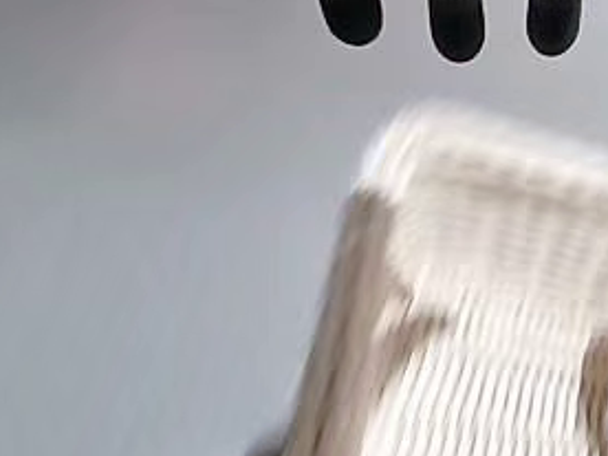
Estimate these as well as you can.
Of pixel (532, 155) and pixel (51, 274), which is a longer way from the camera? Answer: pixel (51, 274)
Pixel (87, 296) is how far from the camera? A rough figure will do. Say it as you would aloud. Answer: thirty-five centimetres
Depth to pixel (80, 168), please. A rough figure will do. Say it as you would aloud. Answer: forty centimetres
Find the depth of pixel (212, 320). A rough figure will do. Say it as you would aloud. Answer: thirty-five centimetres
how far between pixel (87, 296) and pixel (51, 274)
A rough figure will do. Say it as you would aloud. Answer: two centimetres
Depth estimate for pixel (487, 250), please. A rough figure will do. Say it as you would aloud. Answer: thirty-three centimetres
